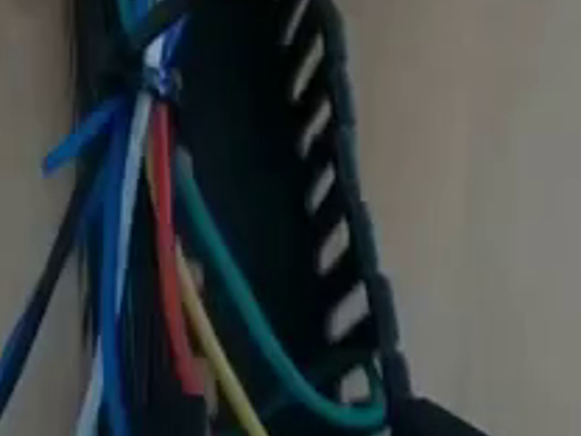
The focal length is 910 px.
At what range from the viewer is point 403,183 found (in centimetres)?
22.7

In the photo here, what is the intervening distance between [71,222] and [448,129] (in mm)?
102

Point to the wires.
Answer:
[163,208]

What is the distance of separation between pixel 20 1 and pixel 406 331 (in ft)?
0.397

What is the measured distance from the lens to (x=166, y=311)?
0.573 feet

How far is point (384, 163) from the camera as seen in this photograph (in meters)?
0.228

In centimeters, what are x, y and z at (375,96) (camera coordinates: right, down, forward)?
(2.1, -3.1, 23.6)

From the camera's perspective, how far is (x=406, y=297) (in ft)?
0.697

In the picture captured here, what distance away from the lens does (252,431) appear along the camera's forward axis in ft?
0.554

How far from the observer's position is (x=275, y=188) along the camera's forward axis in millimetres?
213

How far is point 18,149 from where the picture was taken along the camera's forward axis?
0.653 feet

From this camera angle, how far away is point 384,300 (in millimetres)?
167

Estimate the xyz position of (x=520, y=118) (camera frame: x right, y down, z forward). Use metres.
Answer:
(0.061, -0.026, 0.248)
